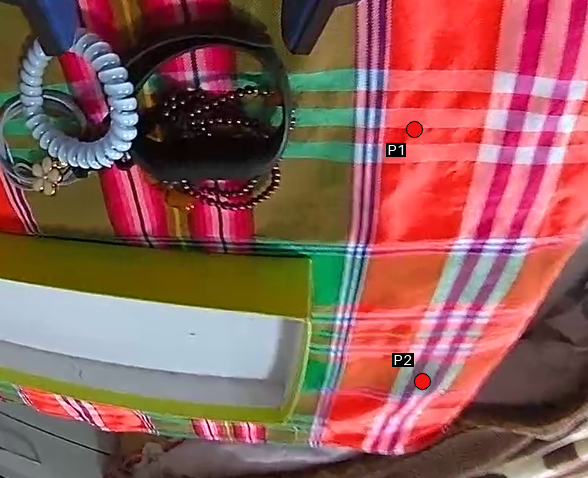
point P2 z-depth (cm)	32.1
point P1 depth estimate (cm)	16.8
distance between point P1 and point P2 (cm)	21.4
